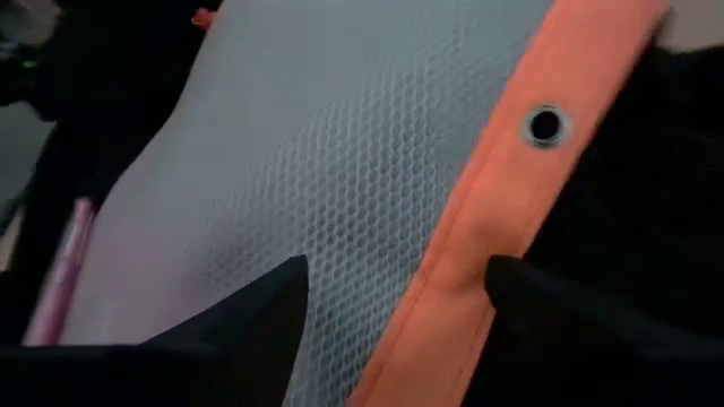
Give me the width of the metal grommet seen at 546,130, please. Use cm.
1.2 centimeters
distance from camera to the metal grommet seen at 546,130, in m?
0.105 meters
